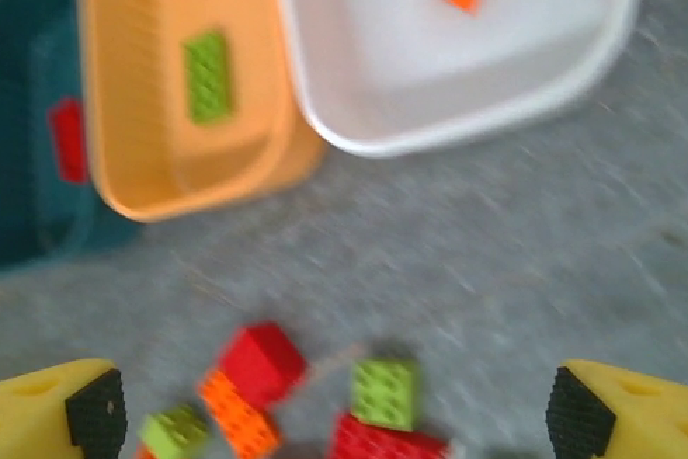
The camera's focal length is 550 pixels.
[request] Suppose the red lego at (263, 364) stays put and the gripper edges left from the camera's view. Does the gap between them shrink? Return JSON.
[reply] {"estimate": "yes"}
[request] If the image were rotated 180 degrees, which side of the red lego at (263, 364) would the lime green brick at (385, 385) be on, right or left? Return JSON.
[reply] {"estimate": "left"}
